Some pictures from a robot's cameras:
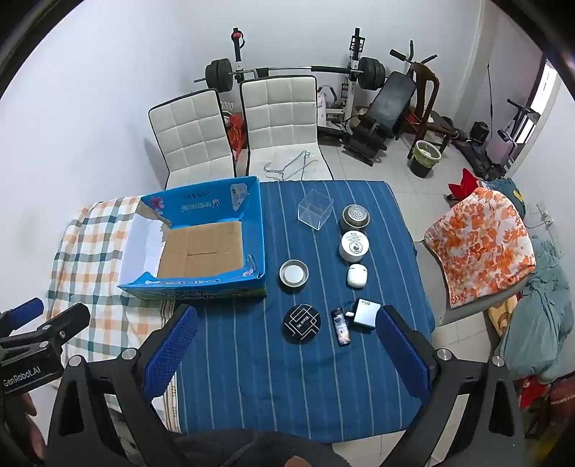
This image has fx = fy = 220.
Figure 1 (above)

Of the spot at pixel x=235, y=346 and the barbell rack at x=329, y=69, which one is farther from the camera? The barbell rack at x=329, y=69
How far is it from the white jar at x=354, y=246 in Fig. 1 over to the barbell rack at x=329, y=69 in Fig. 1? 1850 millimeters
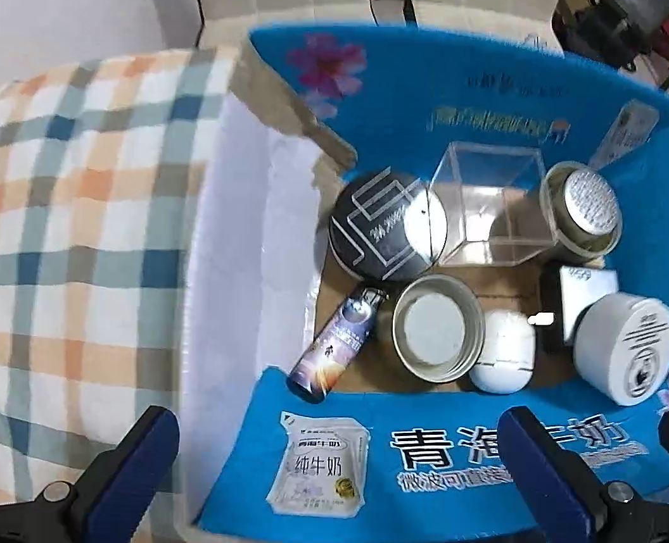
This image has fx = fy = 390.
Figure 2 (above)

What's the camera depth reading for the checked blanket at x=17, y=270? 286 millimeters
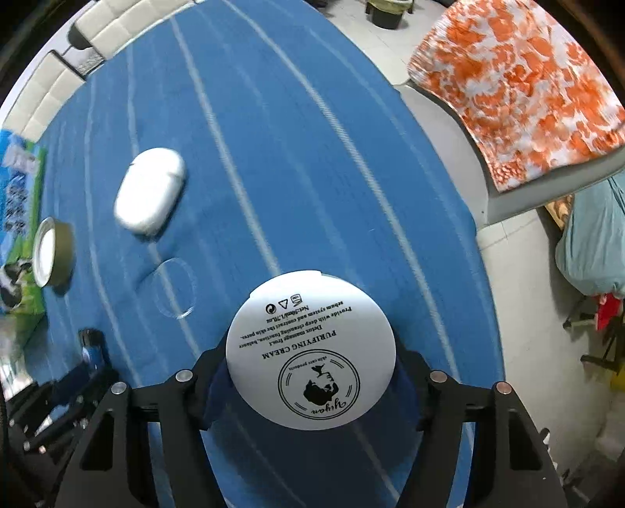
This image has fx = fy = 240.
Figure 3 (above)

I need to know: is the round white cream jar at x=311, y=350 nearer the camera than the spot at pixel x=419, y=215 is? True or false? True
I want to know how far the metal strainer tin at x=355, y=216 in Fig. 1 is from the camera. 561 millimeters
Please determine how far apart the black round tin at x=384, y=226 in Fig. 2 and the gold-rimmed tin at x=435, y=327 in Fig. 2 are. 72 millimeters
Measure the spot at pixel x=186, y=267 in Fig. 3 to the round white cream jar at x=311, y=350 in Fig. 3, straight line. 95 millimeters
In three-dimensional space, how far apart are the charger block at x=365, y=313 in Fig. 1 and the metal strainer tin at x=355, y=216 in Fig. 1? 249 millimeters
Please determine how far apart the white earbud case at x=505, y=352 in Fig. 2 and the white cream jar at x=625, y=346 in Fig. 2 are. 83 millimeters
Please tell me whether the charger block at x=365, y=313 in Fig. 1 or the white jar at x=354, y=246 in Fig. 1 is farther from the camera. The white jar
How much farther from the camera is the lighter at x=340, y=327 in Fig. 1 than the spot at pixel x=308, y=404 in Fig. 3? 381 millimeters
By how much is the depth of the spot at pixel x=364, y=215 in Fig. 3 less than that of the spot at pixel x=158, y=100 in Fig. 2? 201 millimeters
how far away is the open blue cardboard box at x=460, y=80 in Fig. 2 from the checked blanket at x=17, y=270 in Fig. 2 412 millimeters
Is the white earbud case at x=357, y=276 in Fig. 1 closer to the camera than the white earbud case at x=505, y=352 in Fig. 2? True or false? False
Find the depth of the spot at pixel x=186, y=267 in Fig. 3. 136 millimeters
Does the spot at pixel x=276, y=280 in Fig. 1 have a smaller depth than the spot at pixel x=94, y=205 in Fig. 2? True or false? False
